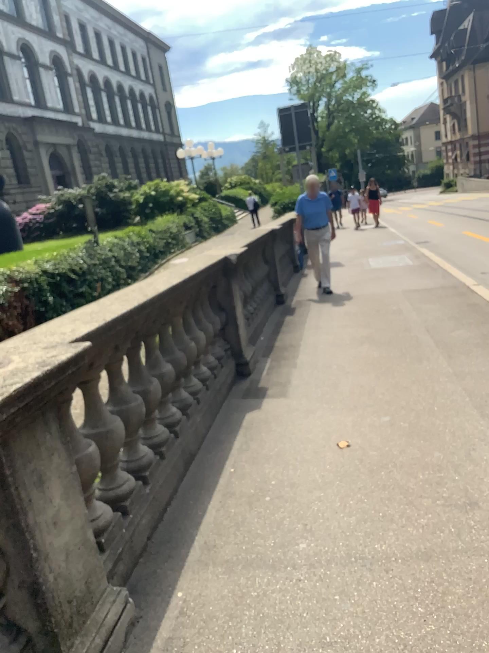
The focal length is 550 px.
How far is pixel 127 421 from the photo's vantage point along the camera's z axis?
256 cm

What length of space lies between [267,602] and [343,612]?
0.28 m

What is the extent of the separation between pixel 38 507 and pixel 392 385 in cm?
290

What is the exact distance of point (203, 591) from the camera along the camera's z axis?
82.0 inches

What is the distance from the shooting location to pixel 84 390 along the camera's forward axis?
214 centimetres

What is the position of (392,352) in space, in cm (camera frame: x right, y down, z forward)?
(126, 28, 463)

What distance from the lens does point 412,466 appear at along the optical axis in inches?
111

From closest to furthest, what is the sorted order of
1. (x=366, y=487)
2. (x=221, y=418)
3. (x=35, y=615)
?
(x=35, y=615) → (x=366, y=487) → (x=221, y=418)

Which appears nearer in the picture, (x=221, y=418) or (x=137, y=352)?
(x=137, y=352)

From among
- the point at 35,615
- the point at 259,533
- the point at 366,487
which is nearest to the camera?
the point at 35,615

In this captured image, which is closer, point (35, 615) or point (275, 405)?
point (35, 615)

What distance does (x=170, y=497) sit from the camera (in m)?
2.77

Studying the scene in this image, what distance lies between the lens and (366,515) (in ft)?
8.07

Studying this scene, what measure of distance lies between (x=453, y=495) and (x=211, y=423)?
1643 millimetres

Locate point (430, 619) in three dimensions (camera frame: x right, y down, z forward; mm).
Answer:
(627, 1006, 1838)

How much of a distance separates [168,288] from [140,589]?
1.48 m

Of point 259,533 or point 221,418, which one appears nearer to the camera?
point 259,533

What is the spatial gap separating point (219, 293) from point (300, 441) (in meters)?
1.56

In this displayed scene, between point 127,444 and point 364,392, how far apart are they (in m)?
1.91

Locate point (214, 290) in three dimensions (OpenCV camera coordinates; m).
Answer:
(-0.23, -0.22, 4.27)

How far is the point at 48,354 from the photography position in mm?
1673

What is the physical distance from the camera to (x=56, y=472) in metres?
1.66

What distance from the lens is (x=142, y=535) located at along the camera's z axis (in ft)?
7.84
